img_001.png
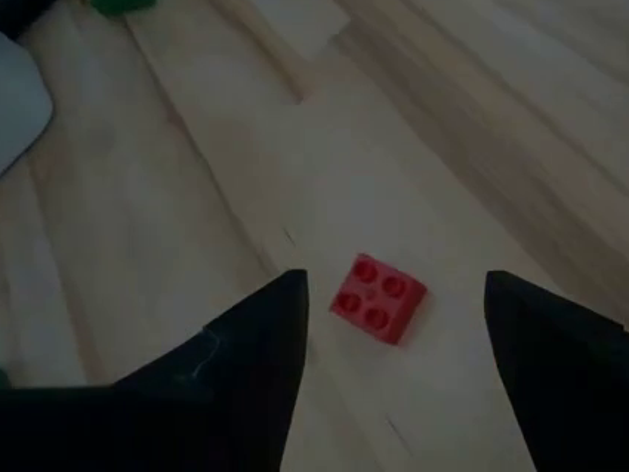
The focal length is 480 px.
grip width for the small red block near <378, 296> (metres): 0.036
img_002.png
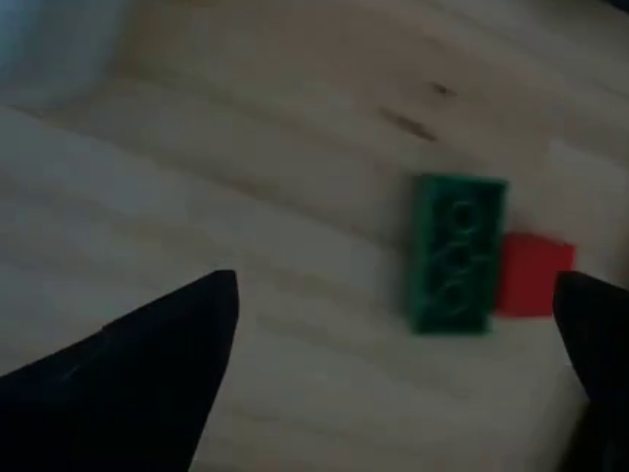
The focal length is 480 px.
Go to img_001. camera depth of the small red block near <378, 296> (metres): 0.218
